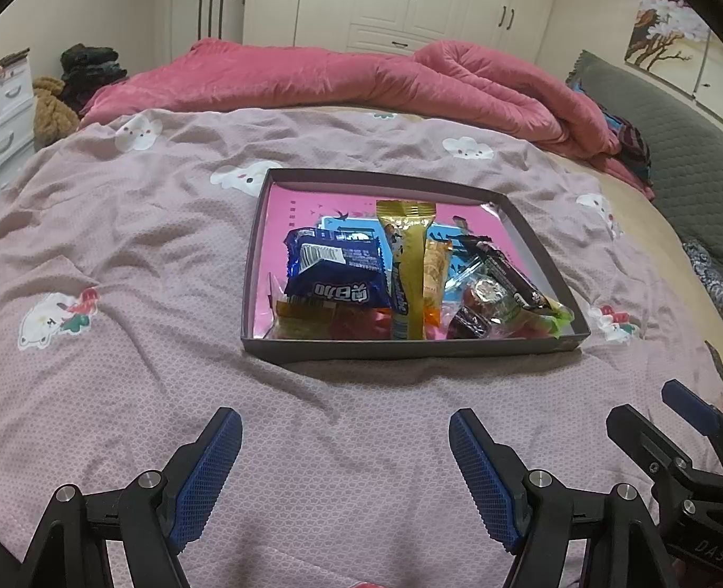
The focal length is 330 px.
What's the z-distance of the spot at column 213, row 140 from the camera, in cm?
40.1 cm
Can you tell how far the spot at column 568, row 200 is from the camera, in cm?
48.0 cm
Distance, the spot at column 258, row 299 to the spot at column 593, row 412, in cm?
30.8 cm
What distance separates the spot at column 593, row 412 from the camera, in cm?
22.4 cm
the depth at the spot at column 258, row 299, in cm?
24.7 cm
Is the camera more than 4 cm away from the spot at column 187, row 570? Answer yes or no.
Yes
